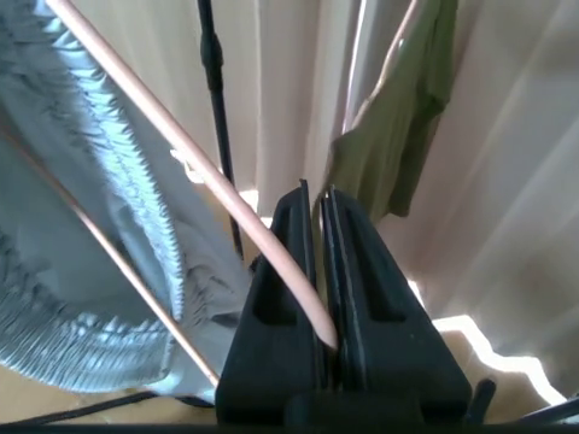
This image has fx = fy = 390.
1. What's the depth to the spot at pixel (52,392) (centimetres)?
106.9 cm
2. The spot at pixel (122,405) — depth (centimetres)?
103.8 cm
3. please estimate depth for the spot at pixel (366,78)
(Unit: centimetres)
70.2 cm
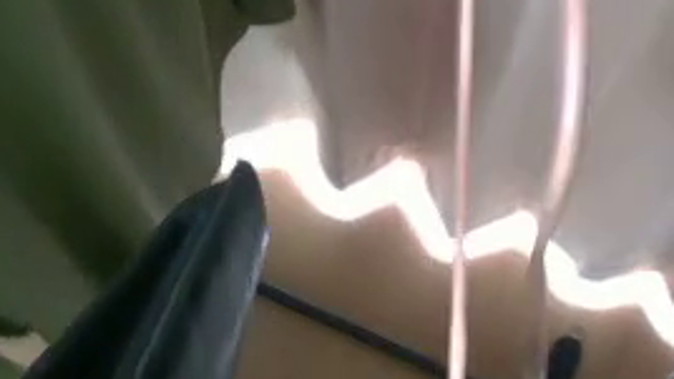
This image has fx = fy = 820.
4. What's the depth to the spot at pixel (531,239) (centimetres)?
104.9 cm
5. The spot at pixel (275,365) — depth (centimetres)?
102.4 cm
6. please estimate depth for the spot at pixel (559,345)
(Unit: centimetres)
103.1 cm
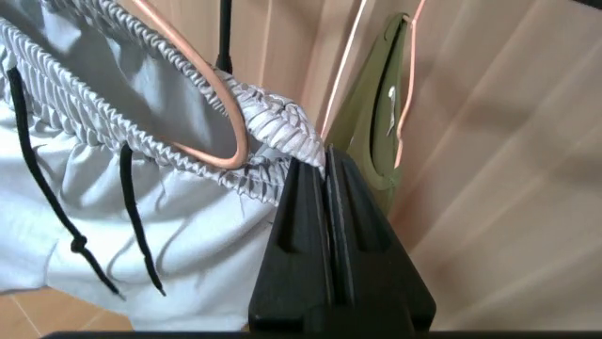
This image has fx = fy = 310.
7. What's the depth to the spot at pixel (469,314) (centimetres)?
89.7 cm
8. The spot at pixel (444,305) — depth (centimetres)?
92.0 cm
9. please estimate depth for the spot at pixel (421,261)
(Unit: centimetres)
84.8 cm
